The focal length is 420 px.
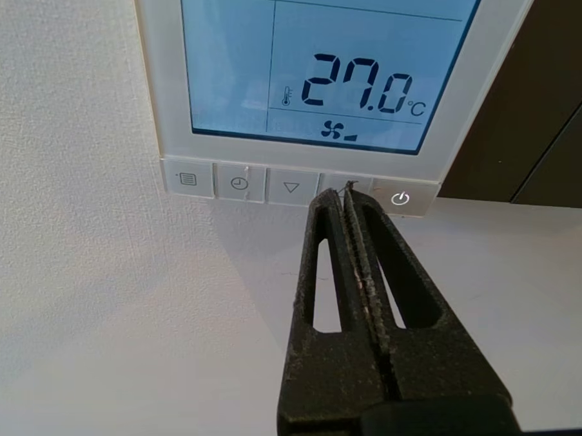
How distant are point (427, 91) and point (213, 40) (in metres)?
0.056

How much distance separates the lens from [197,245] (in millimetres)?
190

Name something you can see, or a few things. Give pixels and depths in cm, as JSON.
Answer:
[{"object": "light-blue screen", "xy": [321, 72], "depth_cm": 10.8}]

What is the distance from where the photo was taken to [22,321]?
24.0 centimetres

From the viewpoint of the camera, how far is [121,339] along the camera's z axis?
25.5 centimetres

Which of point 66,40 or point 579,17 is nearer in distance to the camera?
point 579,17

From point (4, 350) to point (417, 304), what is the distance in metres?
0.280

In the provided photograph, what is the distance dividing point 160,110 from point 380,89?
0.198 feet

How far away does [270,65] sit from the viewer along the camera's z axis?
4.19 inches

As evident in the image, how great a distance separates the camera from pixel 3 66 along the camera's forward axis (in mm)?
129

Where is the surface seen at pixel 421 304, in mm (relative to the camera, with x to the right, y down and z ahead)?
(30, 20, 97)

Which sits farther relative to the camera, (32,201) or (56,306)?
(56,306)

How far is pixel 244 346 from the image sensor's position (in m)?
0.259

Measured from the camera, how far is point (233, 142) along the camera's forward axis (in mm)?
123

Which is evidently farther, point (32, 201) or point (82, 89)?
point (32, 201)

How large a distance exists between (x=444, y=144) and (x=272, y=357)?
0.193 metres

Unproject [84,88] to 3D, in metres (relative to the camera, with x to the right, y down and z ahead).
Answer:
(-0.067, -0.042, 0.133)

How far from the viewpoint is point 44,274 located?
0.208 meters
